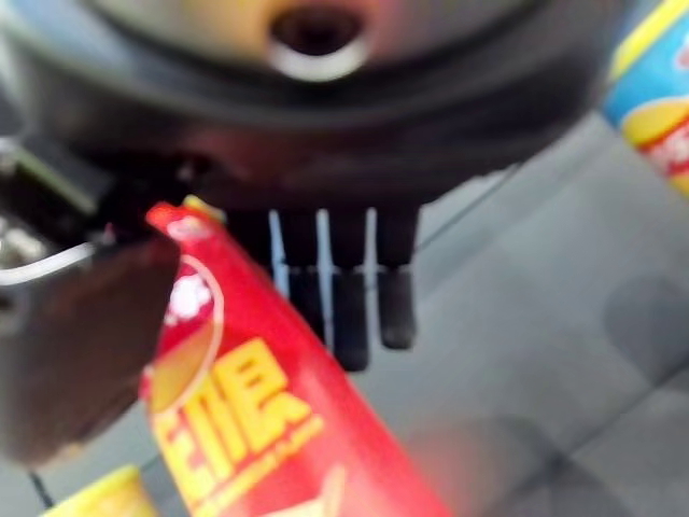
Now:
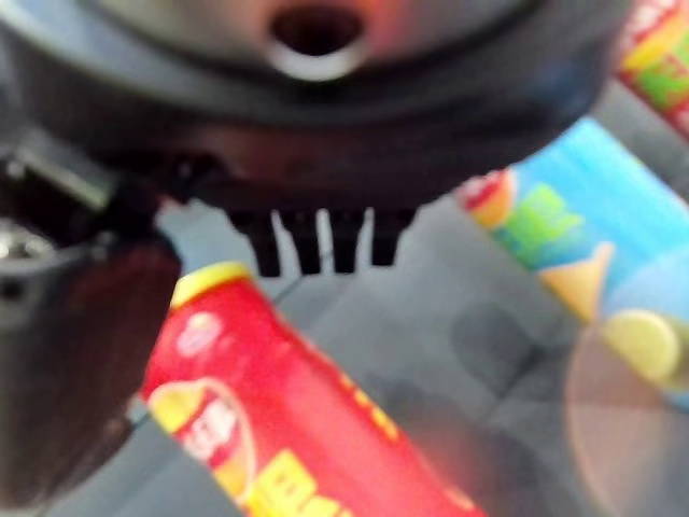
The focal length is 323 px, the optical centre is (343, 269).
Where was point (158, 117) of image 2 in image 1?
on the gripper
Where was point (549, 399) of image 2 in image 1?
out of view
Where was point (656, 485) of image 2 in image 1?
out of view
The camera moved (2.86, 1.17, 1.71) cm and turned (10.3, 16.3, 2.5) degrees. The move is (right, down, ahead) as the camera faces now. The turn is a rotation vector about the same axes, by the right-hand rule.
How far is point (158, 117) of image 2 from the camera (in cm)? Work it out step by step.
In image 1: it moves with the camera, so can't triangulate
Depth ~ 4.9 cm
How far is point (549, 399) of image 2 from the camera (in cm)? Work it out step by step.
In image 1: out of view, so can't triangulate
Depth ~ 20.9 cm
